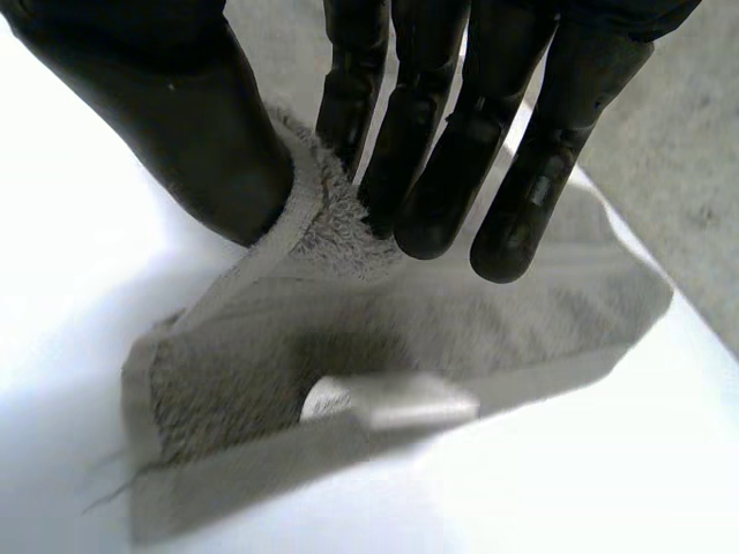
Operator: Any idea how far the surface at (696, 208) is from the surface at (711, 274)?
A: 16.7 centimetres B: 4.0 centimetres C: 8.2 centimetres D: 33.9 centimetres
Robot: C
Operator: Any idea how far the surface at (731, 354) is from the surface at (627, 102)?
A: 11.9 centimetres B: 33.9 centimetres C: 57.2 centimetres D: 20.1 centimetres
Robot: B
Operator: Any idea how far the surface at (706, 368) is from the surface at (714, 177)?
A: 23.8 centimetres B: 49.6 centimetres
Robot: A
Operator: Tell me the distance from the camera to the surface at (731, 354).
A: 33.5 centimetres B: 21.1 centimetres C: 84.9 centimetres D: 53.4 centimetres
Robot: D
Operator: Range to the surface at (696, 208)?
A: 90.3 centimetres B: 148.4 centimetres C: 33.5 centimetres D: 55.0 centimetres
Robot: D
Operator: What depth would a depth sensor at the camera report for the surface at (627, 102)?
A: 119.8 centimetres B: 14.5 centimetres C: 29.3 centimetres D: 59.3 centimetres
Robot: D
Operator: What distance is the surface at (711, 274) from the camera at?
A: 37.5 centimetres B: 115.3 centimetres C: 79.3 centimetres D: 54.5 centimetres
Robot: D
